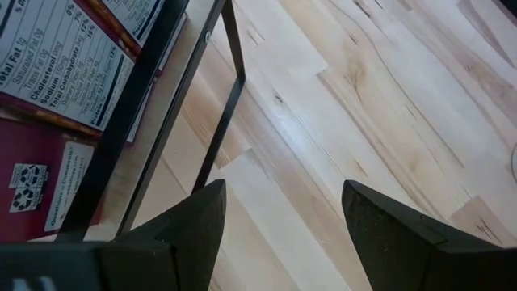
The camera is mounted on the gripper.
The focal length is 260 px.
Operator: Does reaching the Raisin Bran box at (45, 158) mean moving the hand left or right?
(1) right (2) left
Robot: 2
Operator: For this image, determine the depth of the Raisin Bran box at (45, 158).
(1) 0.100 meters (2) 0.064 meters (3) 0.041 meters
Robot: 1
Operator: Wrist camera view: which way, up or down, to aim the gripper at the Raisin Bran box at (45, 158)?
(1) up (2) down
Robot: 1
